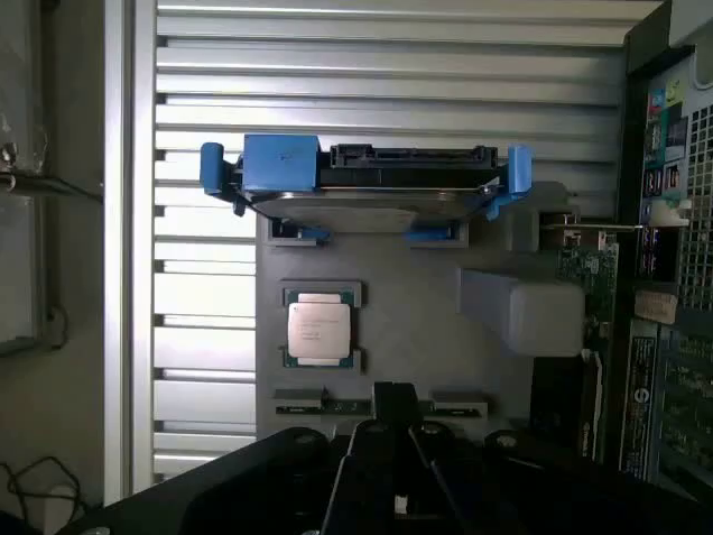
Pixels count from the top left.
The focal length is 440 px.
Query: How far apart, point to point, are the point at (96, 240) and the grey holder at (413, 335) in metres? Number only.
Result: 1.110
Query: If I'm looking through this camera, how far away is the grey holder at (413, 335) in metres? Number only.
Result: 0.310
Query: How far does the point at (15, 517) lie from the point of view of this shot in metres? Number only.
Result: 1.189
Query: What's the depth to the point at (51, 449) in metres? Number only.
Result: 1.175
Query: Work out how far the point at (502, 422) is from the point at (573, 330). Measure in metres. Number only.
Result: 0.163
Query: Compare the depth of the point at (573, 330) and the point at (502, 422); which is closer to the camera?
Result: point at (573, 330)
